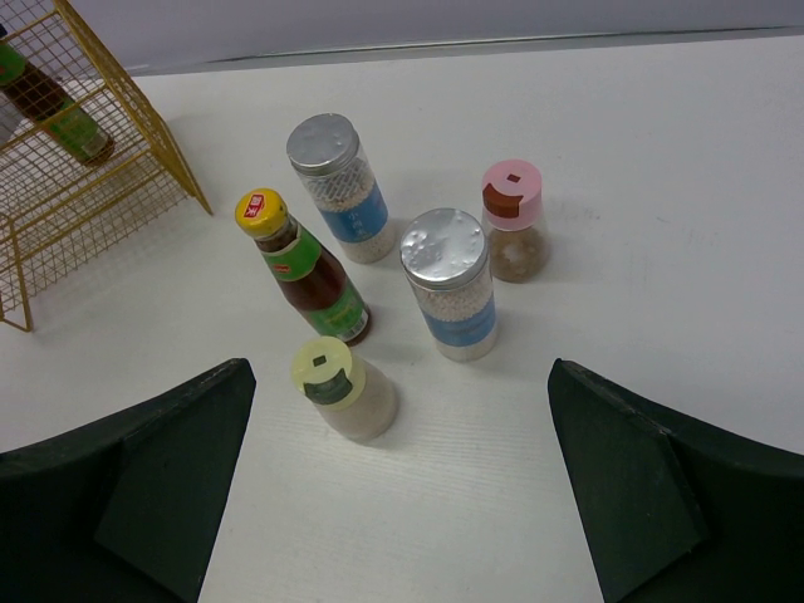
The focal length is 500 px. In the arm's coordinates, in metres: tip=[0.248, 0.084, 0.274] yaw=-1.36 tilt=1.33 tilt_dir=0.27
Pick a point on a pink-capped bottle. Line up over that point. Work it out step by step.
Pink-capped bottle: pixel (515, 225)
Where the gripper would land: (479, 482)
Offset right in the picture ≈ 0.048 m
Offset up in the picture ≈ 0.182 m
Picture right, in the arm's axes = (cos(yaw), sin(yaw)) = (cos(-1.36), sin(-1.36)) = (0.209, -0.978)
Picture up, in the arm's axes = (-sin(yaw), cos(yaw)) = (0.978, 0.209)
Move = offset right × picture right + offset up × picture up = 0.048 × (0.209, -0.978) + 0.182 × (0.978, 0.209) = (0.188, -0.009) m
Goal = tip + move = (0.248, 0.084) + (0.188, -0.009) = (0.436, 0.075) m
Length of the move = √(0.188² + (-0.009)²) = 0.188 m
Lined up to begin with (within 0.02 m)? 0.188 ≥ 0.02, so no
